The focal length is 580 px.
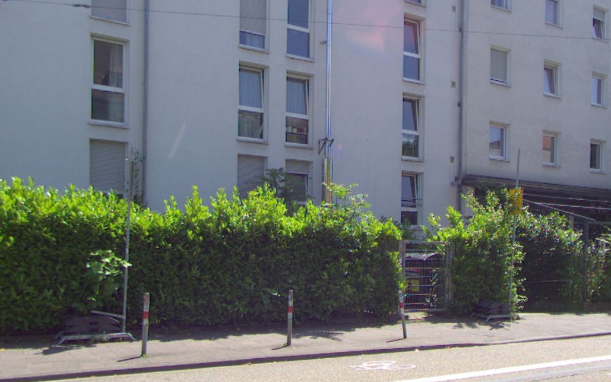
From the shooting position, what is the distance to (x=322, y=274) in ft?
39.2

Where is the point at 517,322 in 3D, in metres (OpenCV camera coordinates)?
(4.80, 2.86, 13.02)

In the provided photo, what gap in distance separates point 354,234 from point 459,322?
9.81 ft

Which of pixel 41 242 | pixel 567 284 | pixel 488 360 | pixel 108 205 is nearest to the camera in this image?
pixel 488 360

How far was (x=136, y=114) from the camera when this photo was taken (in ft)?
53.4

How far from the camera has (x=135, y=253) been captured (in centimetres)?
1019

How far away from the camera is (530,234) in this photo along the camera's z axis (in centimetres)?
1787

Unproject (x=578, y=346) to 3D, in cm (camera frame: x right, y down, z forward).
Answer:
(458, 250, 964)

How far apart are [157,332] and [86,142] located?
7426 millimetres

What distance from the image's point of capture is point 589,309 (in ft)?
52.5

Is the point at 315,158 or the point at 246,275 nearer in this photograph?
the point at 246,275

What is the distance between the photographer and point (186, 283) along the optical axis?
1062 cm

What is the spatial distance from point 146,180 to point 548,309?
37.7 ft

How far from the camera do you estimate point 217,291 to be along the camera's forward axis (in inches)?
428

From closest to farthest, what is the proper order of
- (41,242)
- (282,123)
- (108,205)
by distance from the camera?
(41,242), (108,205), (282,123)

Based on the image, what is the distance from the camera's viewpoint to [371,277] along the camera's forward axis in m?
12.5

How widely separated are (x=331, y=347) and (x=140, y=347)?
9.77ft

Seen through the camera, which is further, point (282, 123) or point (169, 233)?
point (282, 123)

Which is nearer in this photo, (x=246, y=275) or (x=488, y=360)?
(x=488, y=360)

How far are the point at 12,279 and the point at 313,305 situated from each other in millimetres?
5613

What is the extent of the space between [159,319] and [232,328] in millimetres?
1356

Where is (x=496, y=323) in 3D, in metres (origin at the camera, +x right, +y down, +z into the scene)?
(4.26, 2.83, 12.84)

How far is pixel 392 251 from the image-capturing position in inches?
507
